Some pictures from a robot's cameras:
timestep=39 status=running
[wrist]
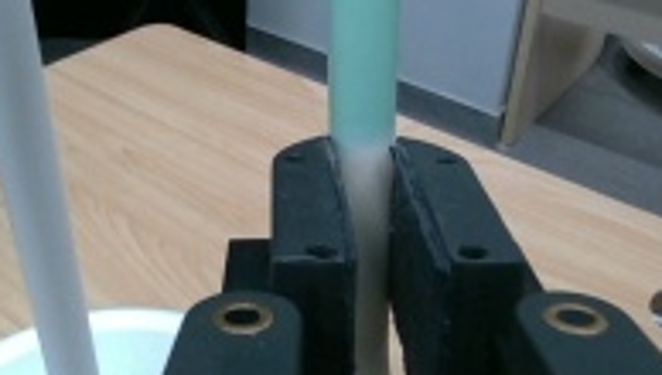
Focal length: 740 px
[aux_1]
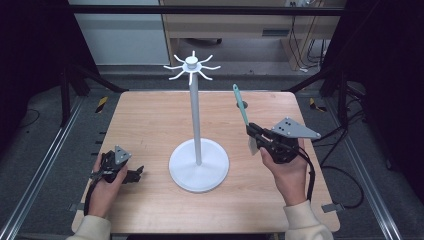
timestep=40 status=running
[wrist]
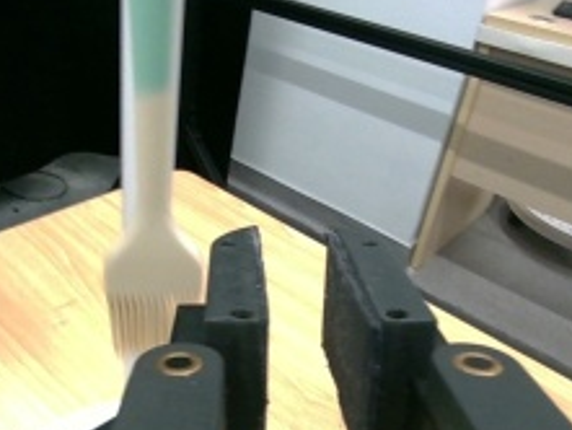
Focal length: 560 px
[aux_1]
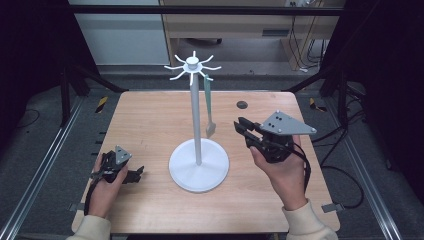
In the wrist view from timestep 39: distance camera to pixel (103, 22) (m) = 1.9
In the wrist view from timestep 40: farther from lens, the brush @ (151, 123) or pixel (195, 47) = pixel (195, 47)
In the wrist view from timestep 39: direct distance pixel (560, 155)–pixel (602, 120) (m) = 0.2
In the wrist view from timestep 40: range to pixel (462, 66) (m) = 1.1
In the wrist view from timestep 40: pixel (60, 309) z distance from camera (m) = 0.5
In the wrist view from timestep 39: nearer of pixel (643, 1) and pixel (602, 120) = pixel (643, 1)
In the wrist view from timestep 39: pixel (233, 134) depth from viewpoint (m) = 0.6
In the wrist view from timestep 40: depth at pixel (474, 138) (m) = 1.5
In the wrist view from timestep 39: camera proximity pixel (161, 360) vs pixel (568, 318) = pixel (568, 318)
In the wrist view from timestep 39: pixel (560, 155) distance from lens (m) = 1.7
